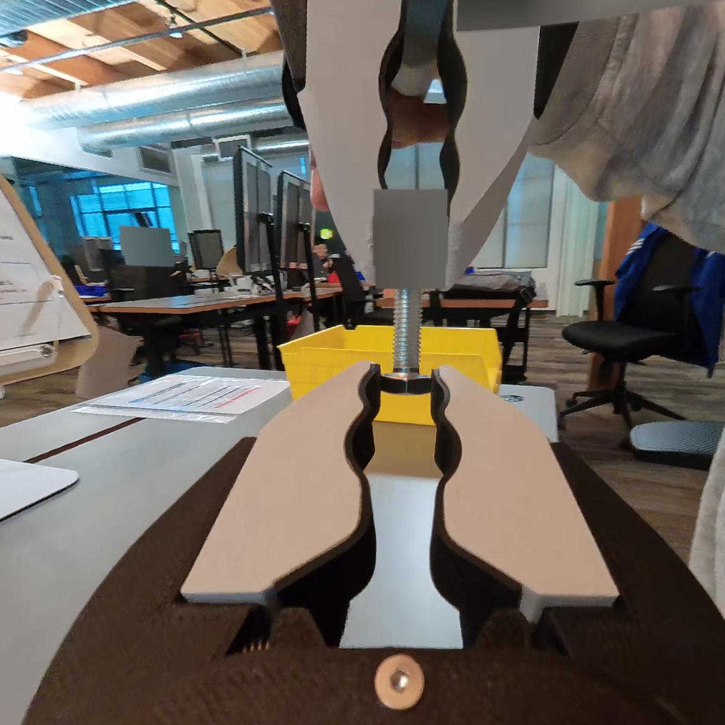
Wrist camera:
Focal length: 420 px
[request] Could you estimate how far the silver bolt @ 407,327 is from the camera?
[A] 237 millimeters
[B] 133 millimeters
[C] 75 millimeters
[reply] B
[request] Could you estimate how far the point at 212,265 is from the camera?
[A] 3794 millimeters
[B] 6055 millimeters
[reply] A
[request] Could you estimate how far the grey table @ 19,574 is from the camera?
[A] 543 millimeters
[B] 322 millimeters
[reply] B
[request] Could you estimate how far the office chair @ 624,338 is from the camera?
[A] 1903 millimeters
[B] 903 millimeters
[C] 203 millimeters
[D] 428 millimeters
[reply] A
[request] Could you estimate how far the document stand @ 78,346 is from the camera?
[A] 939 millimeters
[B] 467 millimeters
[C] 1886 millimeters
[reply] B
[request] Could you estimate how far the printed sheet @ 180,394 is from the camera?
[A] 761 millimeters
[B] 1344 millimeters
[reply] A
